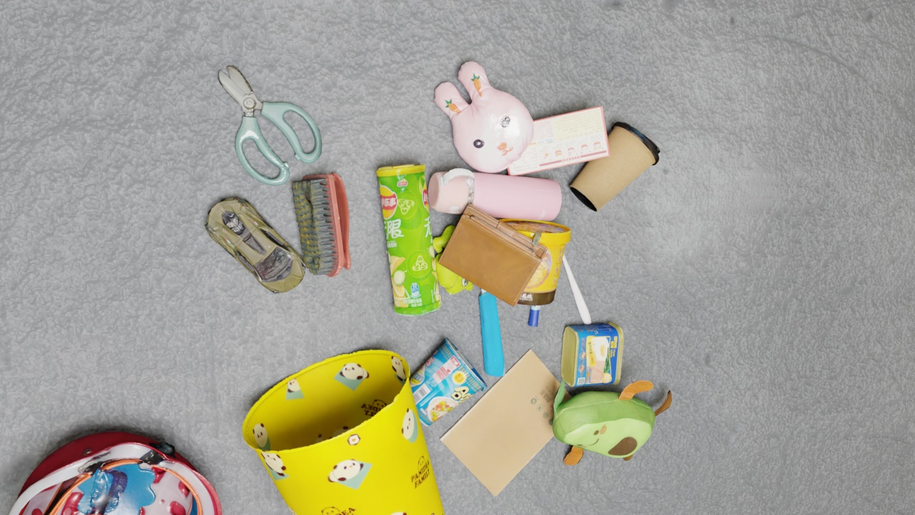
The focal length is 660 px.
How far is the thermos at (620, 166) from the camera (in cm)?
104.1
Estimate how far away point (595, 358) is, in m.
1.052
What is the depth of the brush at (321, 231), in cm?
92.5
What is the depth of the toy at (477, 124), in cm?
96.5
